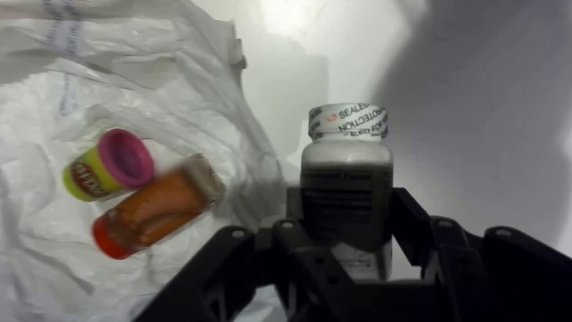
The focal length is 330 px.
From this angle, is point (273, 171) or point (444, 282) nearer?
point (444, 282)

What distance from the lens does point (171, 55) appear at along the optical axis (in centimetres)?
25.2

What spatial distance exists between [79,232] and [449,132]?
13.88 inches

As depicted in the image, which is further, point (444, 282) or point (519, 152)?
point (519, 152)

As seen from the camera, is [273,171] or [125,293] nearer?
[273,171]

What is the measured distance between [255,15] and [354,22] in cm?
8.2

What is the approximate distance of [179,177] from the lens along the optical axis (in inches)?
10.16

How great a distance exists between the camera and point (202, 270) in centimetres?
9.8

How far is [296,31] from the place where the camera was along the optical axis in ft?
0.91

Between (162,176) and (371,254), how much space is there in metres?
0.18

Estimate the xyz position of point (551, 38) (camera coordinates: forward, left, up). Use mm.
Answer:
(271, -219, 103)

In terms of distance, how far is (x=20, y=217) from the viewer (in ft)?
0.99

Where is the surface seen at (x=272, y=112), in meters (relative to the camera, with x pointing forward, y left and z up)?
(0.292, 0.012, 0.045)

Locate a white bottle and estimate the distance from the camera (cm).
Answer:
(348, 154), 14.9 cm

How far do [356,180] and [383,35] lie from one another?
17.8 centimetres

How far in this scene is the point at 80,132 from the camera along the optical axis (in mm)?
290

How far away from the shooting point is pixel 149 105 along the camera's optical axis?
0.916ft

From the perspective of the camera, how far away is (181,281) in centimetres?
9.3
